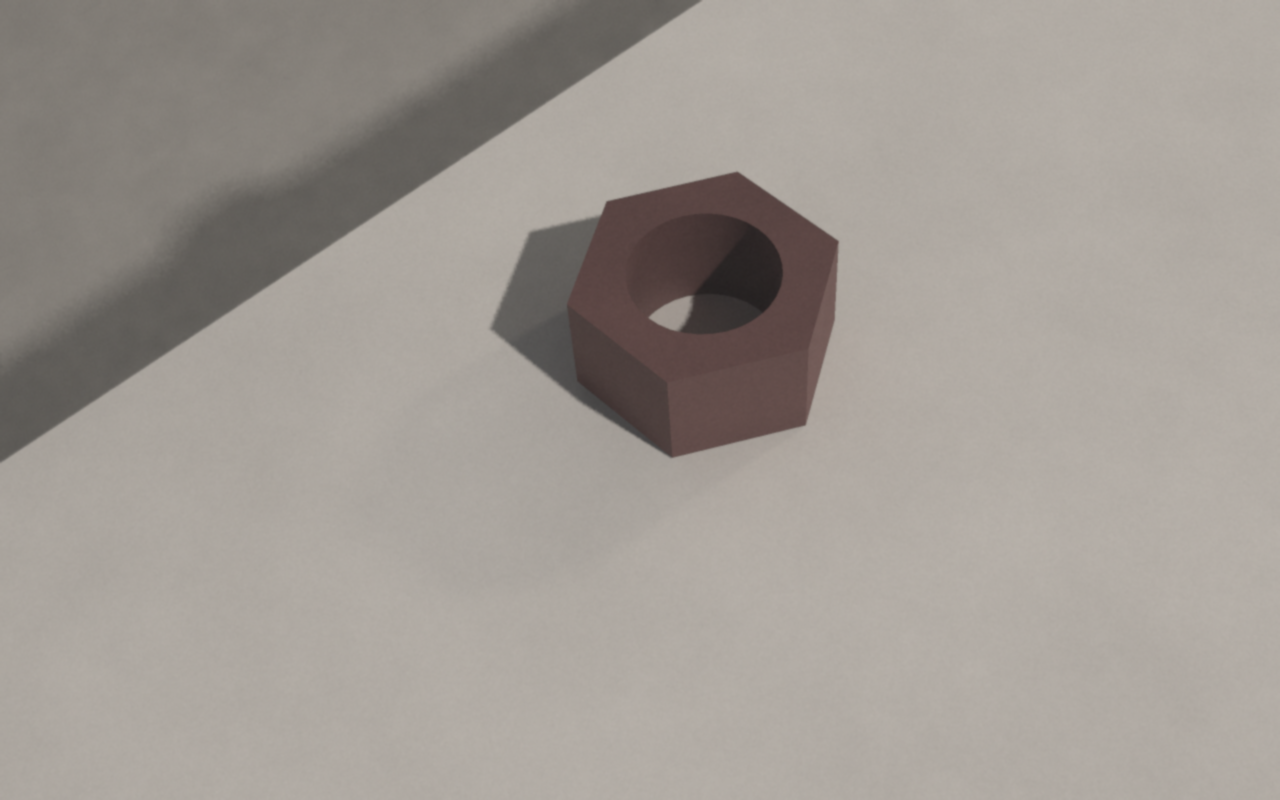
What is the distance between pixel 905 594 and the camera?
0.893 ft

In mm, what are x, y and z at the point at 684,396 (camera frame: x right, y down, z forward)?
(7, -1, 276)

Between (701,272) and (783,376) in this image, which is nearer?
(783,376)

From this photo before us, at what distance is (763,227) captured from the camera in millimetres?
290

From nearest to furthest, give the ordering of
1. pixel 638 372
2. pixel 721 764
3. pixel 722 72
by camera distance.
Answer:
pixel 721 764 → pixel 638 372 → pixel 722 72

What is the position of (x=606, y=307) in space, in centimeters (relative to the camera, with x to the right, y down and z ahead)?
(-0.5, -1.4, 28.2)

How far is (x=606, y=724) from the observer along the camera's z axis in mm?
262

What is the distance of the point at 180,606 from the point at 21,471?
0.040 metres

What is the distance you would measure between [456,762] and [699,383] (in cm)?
6.7

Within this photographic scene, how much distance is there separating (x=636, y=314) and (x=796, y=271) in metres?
0.026

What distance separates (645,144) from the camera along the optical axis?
13.00 inches

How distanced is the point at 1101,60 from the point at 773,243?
0.090 meters

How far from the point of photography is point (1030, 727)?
0.258 metres

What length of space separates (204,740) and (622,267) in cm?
9.6

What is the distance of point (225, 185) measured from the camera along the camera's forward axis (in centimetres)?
142.6

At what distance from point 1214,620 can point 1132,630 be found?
0.040ft

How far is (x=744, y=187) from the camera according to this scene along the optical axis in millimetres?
295

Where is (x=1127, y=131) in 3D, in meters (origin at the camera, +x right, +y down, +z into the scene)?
(0.088, -0.048, 0.326)

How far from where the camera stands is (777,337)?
0.276m

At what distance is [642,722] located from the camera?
0.262m

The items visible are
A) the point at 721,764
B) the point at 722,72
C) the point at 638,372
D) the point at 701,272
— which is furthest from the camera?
the point at 722,72

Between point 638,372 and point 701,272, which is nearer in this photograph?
point 638,372
